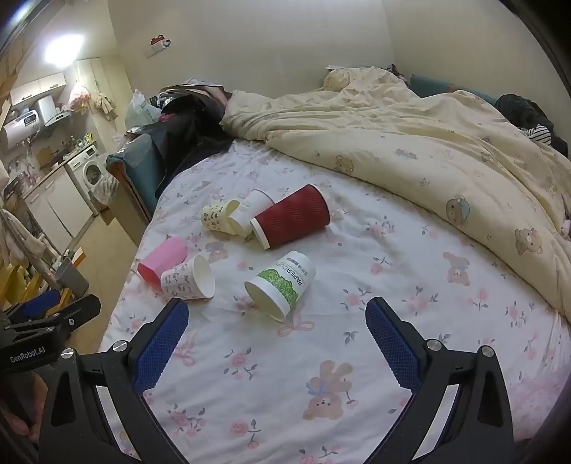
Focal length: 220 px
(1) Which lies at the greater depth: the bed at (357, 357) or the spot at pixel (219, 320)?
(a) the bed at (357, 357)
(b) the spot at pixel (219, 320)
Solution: (b) the spot at pixel (219, 320)
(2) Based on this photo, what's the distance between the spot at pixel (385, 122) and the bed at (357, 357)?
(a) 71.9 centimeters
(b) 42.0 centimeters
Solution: (a) 71.9 centimeters
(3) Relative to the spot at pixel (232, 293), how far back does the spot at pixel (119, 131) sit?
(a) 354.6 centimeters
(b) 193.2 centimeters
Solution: (b) 193.2 centimeters
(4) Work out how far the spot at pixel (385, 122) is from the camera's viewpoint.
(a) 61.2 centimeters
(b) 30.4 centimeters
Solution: (a) 61.2 centimeters
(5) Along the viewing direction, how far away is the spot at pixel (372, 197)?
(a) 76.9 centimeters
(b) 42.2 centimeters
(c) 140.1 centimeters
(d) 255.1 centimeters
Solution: (b) 42.2 centimeters
